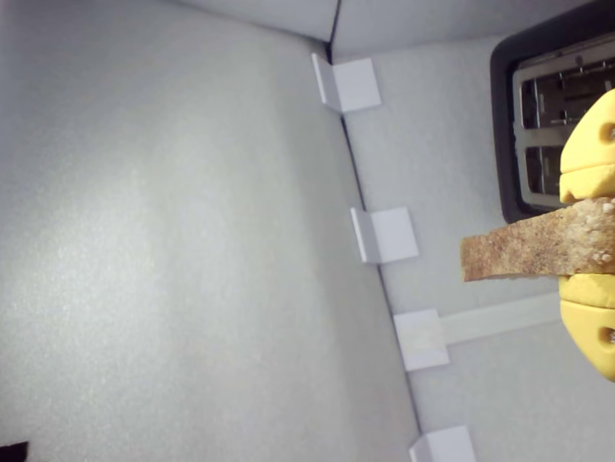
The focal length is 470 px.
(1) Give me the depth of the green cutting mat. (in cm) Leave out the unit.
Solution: Not in this picture
(2) The toaster at (503, 129) to pixel (59, 409), how far? (in cm) Leave out the unit.
Solution: 57.9
(3) So is pixel (13, 392) further from the camera than 50 centimetres, would you say?
Solution: No
